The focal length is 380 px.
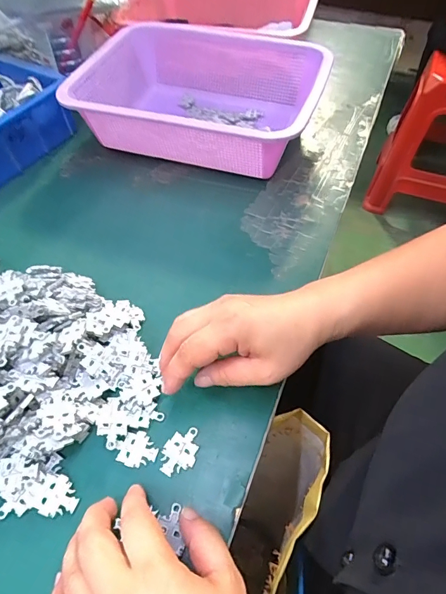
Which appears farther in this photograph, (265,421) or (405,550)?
(265,421)

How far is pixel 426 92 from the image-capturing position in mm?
1179

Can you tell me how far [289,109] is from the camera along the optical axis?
548 mm

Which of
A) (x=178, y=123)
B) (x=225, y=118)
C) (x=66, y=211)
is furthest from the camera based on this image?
(x=225, y=118)

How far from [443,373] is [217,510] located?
175 millimetres

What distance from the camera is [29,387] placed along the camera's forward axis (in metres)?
0.286

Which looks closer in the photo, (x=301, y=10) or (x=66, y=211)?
(x=66, y=211)

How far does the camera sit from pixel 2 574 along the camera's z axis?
0.251m

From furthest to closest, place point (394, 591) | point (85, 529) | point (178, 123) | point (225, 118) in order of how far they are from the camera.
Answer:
point (225, 118) > point (178, 123) > point (85, 529) > point (394, 591)

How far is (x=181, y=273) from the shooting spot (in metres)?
0.395

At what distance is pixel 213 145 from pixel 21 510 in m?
0.383

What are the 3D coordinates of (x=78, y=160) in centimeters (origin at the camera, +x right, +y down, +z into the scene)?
(-19.3, -18.2, 50.4)

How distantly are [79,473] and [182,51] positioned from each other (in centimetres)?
55.0

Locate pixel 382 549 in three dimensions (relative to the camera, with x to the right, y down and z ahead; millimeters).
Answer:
(73, 115, 172)

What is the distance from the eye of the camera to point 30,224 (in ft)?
1.446

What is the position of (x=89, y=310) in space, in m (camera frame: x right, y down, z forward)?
(-0.122, 0.012, 0.345)

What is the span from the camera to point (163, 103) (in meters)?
0.563

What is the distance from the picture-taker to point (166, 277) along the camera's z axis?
0.393 meters

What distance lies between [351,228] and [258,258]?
1.119m

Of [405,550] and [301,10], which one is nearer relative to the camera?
[405,550]

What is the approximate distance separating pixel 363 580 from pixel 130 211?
0.403 m

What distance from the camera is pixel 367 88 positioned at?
0.585 metres

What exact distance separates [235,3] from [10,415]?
2.477 feet
